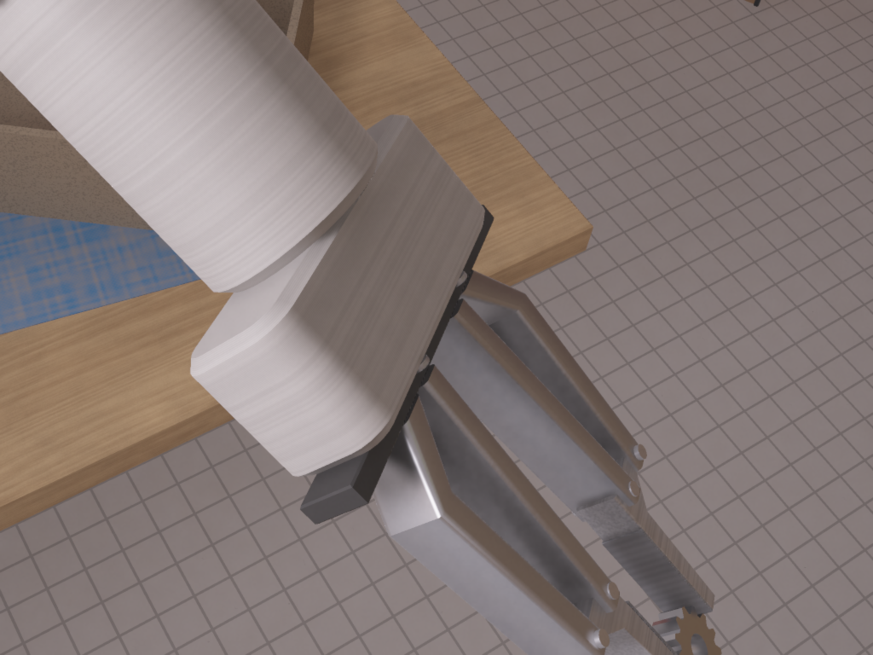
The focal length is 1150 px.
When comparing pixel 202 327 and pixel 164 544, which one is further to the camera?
pixel 164 544

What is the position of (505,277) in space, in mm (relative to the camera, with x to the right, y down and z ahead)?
(45, -33, 751)

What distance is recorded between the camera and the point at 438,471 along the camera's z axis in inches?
10.31

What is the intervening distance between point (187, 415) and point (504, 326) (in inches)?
14.88

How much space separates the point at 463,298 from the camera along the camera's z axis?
11.81 inches

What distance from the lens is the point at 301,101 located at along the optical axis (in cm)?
24.7

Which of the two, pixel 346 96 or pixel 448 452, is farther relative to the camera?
pixel 346 96

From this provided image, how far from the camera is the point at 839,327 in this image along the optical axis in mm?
1870

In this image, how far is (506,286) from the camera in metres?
0.314

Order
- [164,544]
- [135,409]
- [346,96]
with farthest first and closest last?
[164,544], [346,96], [135,409]

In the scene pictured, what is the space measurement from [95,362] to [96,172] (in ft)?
0.373

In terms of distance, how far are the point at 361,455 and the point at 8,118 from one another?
0.604 meters

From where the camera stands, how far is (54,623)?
147.6cm

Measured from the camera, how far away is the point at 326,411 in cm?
24.0

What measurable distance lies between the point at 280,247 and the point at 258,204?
0.011 m

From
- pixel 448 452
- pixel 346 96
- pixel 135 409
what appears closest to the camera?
pixel 448 452

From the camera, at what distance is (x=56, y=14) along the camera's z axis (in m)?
0.226

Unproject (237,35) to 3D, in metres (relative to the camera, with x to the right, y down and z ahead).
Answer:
(-0.041, -0.061, 0.240)

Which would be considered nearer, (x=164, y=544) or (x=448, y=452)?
(x=448, y=452)

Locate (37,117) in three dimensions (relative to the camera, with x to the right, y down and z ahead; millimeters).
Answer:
(-265, -140, 766)

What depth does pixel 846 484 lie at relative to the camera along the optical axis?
5.598ft

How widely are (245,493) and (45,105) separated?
140.2cm

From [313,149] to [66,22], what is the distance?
0.055 m
